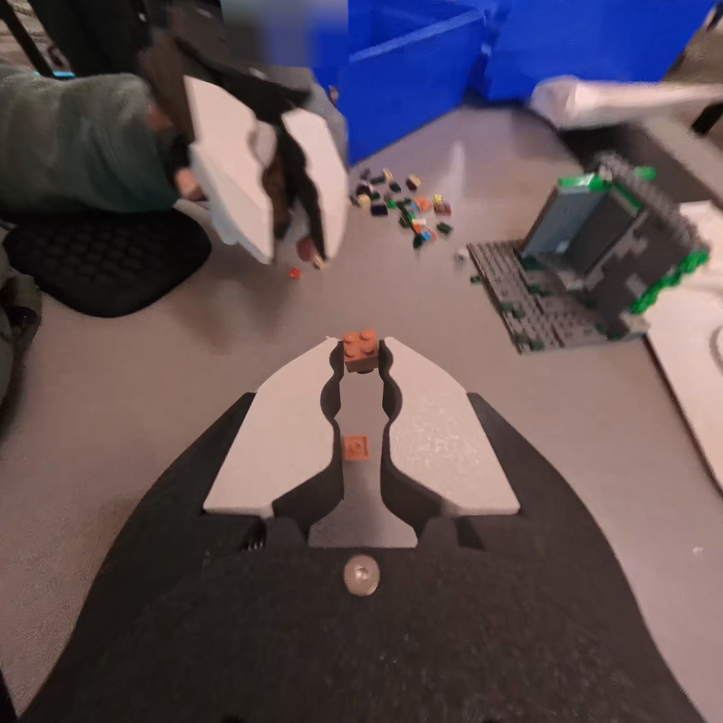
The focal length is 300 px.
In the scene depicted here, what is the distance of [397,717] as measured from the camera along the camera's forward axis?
37 mm

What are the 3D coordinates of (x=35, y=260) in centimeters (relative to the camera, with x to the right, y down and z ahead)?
(-27.0, -8.4, 25.1)

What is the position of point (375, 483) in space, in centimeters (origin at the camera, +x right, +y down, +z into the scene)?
(0.8, 7.4, 18.3)

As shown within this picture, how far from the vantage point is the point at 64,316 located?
0.246m

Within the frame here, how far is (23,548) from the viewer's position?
163 mm

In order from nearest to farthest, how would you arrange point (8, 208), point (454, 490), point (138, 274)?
1. point (454, 490)
2. point (138, 274)
3. point (8, 208)

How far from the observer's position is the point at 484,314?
0.253 meters

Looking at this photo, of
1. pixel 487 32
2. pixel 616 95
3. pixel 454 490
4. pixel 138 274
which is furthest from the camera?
pixel 487 32

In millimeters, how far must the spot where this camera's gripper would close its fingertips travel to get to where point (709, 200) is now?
475

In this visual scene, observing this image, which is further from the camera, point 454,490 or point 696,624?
point 696,624

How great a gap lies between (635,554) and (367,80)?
43.3cm

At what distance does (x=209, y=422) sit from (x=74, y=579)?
0.097 metres

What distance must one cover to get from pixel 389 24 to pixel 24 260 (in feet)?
1.896

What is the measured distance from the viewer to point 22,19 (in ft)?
8.063

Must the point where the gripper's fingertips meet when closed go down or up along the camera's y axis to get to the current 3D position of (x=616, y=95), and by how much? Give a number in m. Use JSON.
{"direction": "up", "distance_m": 0.326}

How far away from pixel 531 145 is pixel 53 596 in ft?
2.011

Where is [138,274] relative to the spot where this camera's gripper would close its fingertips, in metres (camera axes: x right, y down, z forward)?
(-0.181, -0.062, 0.102)

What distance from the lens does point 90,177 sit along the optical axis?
246 millimetres

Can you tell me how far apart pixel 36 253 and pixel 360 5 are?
1.814 ft

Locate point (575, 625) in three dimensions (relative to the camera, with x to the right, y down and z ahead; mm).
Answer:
(31, 38, 44)

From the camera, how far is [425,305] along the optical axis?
0.845 feet

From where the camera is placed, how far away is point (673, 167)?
1.253ft

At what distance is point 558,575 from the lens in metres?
0.053

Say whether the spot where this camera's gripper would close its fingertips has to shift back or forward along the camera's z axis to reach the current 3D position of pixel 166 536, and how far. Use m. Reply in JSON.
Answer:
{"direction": "back", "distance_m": 0.086}

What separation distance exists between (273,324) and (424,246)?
165 mm

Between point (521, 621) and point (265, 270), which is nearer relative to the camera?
point (521, 621)
